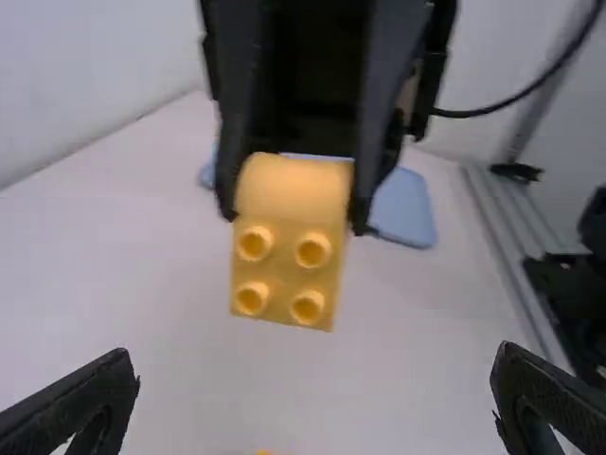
Q1. Work out how far the yellow block at (289, 199) is from the camera's viewpoint. I need it in centimeters.
A1. ~10 cm

Q2. Of the orange-yellow brick at (289, 281) and the spot at pixel (274, 340), which lies nearer to the camera?
A2. the orange-yellow brick at (289, 281)

Q3. What's the z-distance of the spot at pixel (182, 241) from the camera? I need it in centimeters.
A3. ~45 cm

Q4. Quick one: the spot at pixel (436, 282) nearer the lens than the spot at pixel (554, 248)? Write 1 for yes and 0 for no.
A4. 1

Q5. Checking: how far is the yellow block at (289, 199) from the orange-yellow brick at (289, 281)? I need it in centimeters.
A5. ~2 cm

